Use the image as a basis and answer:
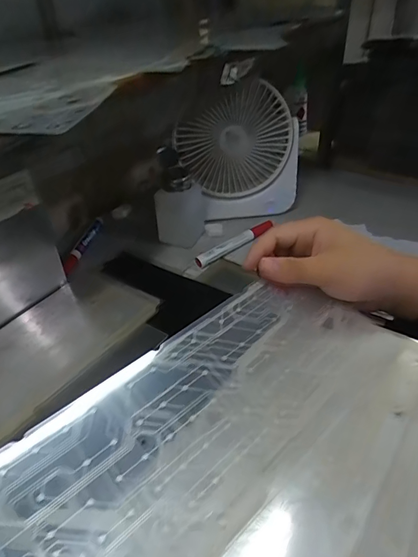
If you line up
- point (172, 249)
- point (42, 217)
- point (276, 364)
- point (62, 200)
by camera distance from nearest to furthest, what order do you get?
point (276, 364), point (42, 217), point (172, 249), point (62, 200)

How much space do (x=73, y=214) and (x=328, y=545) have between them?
616 mm

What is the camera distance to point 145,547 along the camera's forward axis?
21.6 cm

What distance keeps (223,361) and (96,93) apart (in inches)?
8.08

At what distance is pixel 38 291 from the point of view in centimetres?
47.8

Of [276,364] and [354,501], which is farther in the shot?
[276,364]

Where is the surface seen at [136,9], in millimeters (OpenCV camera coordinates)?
(-132, -488, 729)

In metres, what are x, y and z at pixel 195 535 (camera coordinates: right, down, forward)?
(-0.007, 0.142, 0.222)

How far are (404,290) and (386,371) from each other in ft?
0.25

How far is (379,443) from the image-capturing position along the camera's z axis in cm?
26.2

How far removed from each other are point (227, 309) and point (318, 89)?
0.64 meters

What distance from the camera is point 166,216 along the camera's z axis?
55.3 centimetres

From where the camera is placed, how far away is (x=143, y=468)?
24.2cm

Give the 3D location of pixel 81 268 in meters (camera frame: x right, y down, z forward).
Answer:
(-0.173, -0.013, 0.545)

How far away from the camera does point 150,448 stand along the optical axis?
24.9 centimetres

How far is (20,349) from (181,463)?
266mm

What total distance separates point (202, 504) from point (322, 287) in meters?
0.19

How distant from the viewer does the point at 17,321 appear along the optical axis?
47.1 centimetres

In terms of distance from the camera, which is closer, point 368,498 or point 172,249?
point 368,498

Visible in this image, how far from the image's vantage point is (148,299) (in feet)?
1.59

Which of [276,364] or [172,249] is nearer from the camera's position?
[276,364]

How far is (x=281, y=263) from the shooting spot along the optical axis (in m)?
0.34

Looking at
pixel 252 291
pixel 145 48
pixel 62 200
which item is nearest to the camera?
pixel 252 291
